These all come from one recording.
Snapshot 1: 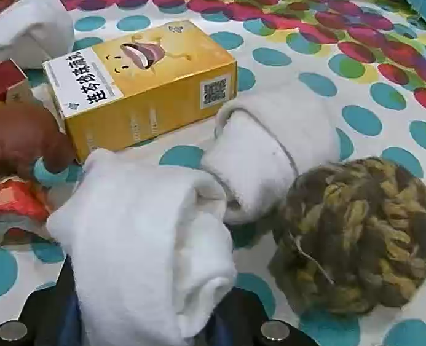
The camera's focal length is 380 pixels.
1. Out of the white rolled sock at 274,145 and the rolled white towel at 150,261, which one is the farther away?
white rolled sock
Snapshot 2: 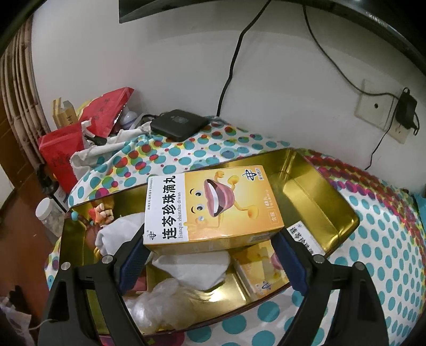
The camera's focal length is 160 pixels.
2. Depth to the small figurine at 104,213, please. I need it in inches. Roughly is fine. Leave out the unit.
6
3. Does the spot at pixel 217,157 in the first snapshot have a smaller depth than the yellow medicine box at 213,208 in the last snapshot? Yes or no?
no
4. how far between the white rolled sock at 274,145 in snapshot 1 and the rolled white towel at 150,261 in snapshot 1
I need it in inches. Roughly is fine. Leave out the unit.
3
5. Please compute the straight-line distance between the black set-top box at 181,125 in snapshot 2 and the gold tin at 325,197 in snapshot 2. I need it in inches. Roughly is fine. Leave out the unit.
12
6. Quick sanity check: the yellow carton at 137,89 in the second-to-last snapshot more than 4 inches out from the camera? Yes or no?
yes
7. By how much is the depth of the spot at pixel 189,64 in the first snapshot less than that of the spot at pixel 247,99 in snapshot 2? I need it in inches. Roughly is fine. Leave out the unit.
6
